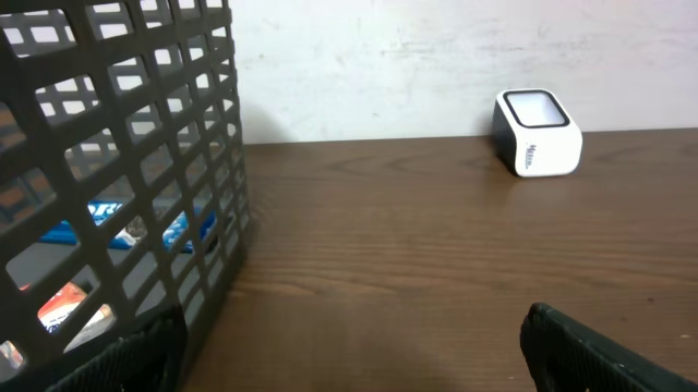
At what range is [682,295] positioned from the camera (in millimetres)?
298

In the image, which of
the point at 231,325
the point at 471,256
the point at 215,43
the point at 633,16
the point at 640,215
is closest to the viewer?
the point at 215,43

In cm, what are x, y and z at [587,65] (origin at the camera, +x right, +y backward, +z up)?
(36.3, -54.1, 20.1)

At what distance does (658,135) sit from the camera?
565mm

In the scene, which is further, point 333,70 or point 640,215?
point 333,70

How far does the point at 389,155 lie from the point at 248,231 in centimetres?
25.3

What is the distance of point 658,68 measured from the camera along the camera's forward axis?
54.0cm

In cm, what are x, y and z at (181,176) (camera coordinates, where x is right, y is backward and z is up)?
(-10.6, -22.0, 1.2)

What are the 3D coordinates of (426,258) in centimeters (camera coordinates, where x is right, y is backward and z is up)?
(7.5, -35.2, -6.2)

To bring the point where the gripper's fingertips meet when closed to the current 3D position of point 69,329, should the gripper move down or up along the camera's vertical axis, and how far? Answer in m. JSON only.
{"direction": "down", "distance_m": 0.018}

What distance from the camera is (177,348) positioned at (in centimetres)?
9.7

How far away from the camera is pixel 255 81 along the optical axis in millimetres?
566

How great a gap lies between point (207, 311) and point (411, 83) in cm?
44.1

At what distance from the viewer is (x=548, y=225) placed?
386 millimetres

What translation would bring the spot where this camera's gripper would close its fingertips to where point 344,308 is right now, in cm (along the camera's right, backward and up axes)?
(-0.6, -21.0, -6.3)

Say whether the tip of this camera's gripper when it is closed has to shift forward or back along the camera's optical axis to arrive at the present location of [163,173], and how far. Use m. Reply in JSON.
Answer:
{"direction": "forward", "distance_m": 0.103}

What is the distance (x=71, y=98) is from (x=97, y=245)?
0.929 feet

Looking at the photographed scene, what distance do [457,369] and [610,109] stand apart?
0.544 m

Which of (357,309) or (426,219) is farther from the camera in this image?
(426,219)

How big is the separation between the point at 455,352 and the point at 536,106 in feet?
1.227

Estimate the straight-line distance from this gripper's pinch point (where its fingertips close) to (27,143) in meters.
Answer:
0.120

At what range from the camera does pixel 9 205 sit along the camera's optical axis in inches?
13.49

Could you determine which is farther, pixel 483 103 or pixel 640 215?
pixel 483 103

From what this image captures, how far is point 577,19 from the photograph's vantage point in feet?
1.667

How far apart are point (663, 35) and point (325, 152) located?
0.532 meters

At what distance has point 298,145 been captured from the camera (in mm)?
602

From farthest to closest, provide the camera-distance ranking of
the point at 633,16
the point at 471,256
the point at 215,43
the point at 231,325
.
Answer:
the point at 633,16 → the point at 471,256 → the point at 231,325 → the point at 215,43
